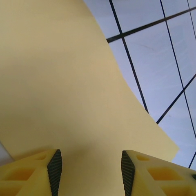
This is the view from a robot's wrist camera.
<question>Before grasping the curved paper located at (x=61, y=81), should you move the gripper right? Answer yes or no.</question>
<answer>No.</answer>
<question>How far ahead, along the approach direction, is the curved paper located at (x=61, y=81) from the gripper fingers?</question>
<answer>3.0 cm.</answer>
